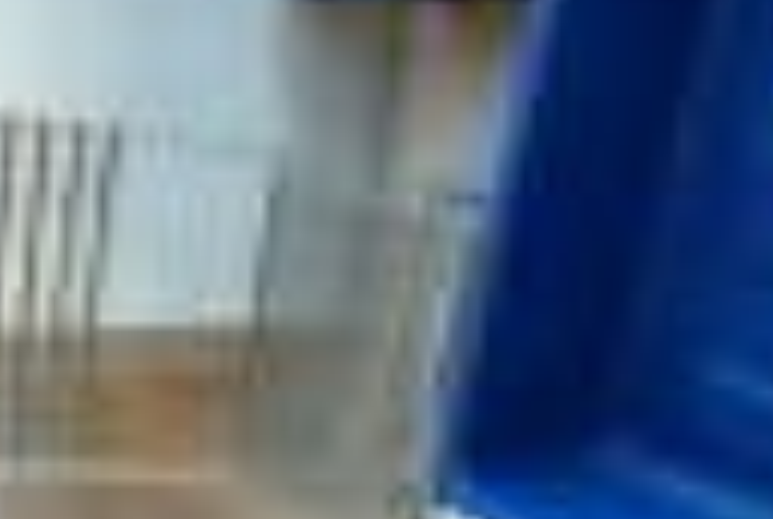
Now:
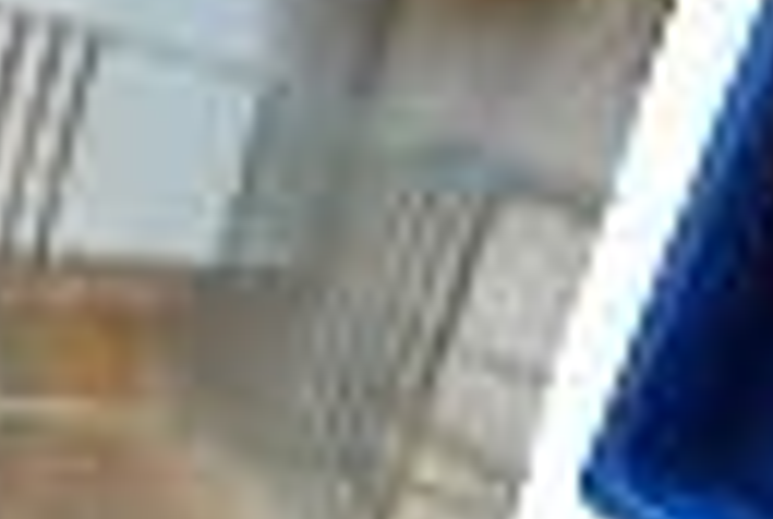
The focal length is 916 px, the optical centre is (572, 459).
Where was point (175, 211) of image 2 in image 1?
[211, 280]
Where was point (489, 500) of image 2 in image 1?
out of view
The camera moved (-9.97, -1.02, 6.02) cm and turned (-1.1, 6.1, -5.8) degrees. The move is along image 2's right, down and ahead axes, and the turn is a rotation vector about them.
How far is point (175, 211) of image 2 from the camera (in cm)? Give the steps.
Same point in image 1: (211, 280)
Lens distortion: too large to triangulate
Depth ~ 131.1 cm
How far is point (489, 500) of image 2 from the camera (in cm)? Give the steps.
Same point in image 1: out of view, so can't triangulate
Depth ~ 146.0 cm
